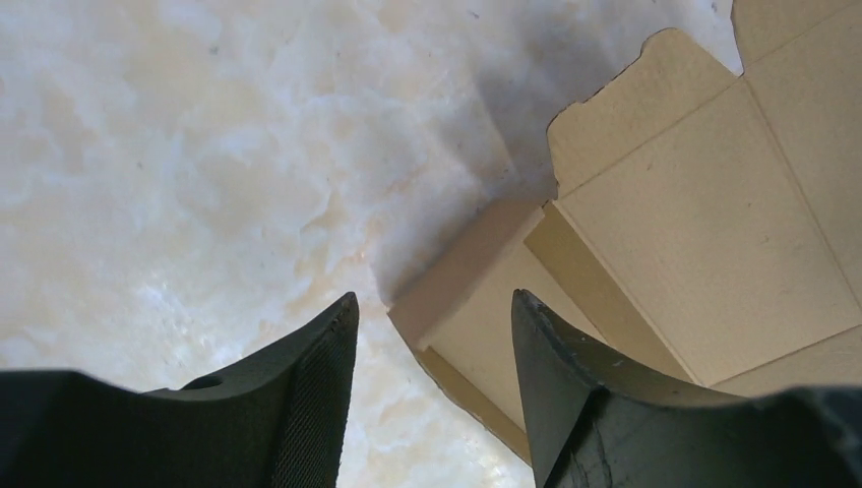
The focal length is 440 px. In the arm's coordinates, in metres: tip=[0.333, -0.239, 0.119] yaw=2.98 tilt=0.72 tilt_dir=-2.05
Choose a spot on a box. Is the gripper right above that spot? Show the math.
Box: at (701, 254)
Where the gripper would land: (389, 243)
Error right in the image ≈ 0.150 m
Error up in the image ≈ -0.001 m
Image right, in the arm's axes = (cos(yaw), sin(yaw)) = (cos(2.98), sin(2.98)) = (-0.987, 0.161)
Image up, in the arm's axes = (-sin(yaw), cos(yaw)) = (-0.161, -0.987)
Move = error right × image right + error up × image up = 0.150 × (-0.987, 0.161) + (-0.001) × (-0.161, -0.987) = (-0.148, 0.025) m
Goal = tip + move = (0.333, -0.239) + (-0.148, 0.025) = (0.185, -0.214) m
Length of the move = √((-0.148)² + 0.025²) = 0.150 m
Lined up (within 0.02 m)? 0.150 ≥ 0.02, so no
